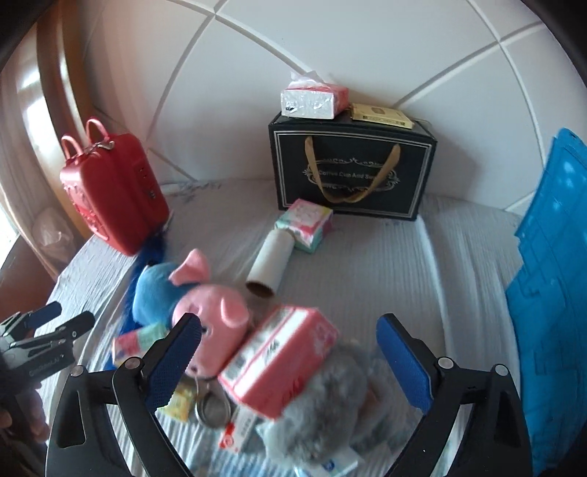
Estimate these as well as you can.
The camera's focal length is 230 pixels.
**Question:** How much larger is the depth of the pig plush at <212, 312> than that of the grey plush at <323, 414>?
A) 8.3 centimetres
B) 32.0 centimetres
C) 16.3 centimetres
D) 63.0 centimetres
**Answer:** A) 8.3 centimetres

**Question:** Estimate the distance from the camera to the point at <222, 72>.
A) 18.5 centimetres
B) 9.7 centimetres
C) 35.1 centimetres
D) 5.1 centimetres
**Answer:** C) 35.1 centimetres

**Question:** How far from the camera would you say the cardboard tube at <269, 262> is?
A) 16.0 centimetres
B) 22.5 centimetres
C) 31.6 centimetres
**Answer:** C) 31.6 centimetres

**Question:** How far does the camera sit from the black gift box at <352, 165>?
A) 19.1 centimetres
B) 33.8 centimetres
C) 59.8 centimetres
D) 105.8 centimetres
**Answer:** B) 33.8 centimetres

